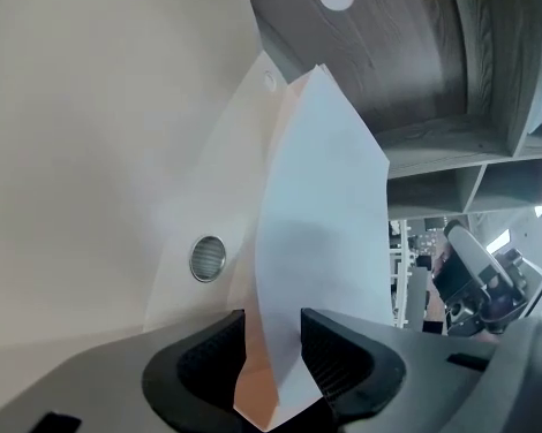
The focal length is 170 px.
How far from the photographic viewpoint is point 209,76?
95 millimetres

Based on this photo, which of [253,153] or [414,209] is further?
[414,209]

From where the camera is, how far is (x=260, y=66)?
15.3cm

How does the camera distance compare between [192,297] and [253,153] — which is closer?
[192,297]

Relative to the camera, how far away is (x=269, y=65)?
0.551 feet

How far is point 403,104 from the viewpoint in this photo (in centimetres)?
27.8

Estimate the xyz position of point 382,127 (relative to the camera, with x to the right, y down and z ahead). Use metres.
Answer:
(0.261, -0.214, 0.347)

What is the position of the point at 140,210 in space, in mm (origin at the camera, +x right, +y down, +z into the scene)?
(-55, -3, 64)

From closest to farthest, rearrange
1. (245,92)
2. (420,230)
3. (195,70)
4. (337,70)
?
(195,70) → (245,92) → (337,70) → (420,230)

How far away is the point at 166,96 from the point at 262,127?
0.094 metres

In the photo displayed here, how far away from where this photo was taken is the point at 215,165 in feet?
0.344

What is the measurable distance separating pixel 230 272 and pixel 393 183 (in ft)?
2.084

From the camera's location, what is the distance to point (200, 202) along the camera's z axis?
0.312 feet

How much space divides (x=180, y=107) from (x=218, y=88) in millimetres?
43

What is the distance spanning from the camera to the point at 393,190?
52.5 cm

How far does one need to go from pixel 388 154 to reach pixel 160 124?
419 mm

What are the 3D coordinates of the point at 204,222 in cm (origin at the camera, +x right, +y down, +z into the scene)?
(-3.8, 0.4, 9.7)

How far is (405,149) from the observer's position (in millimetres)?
308

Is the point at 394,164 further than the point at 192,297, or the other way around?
the point at 394,164

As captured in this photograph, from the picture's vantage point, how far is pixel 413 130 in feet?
0.993

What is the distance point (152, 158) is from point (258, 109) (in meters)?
0.115

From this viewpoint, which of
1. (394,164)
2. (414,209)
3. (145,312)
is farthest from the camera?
(414,209)

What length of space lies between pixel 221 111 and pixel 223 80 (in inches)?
1.05
